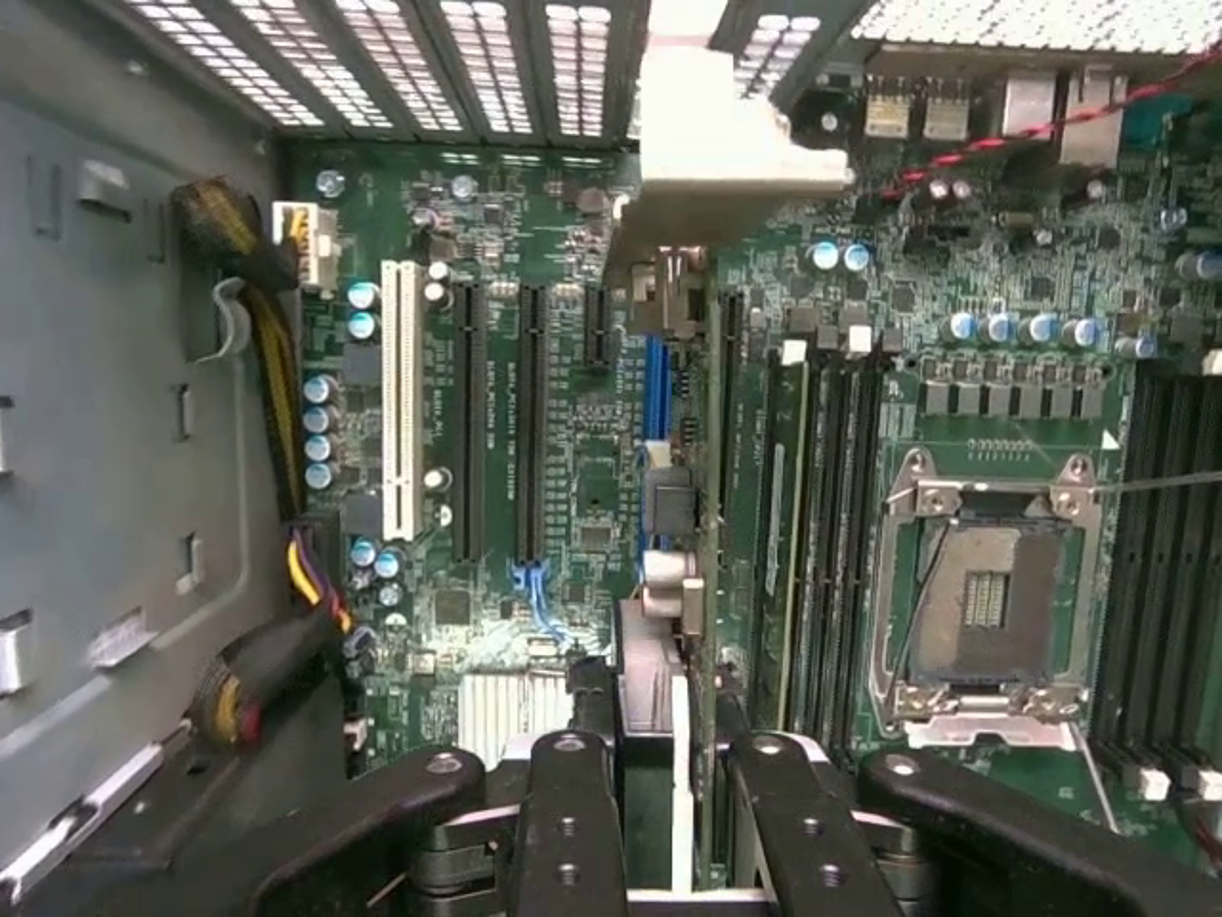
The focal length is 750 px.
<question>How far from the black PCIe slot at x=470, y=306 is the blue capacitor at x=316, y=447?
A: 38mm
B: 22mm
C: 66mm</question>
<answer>C</answer>
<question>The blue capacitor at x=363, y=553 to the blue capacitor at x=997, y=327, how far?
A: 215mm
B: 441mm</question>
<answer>A</answer>
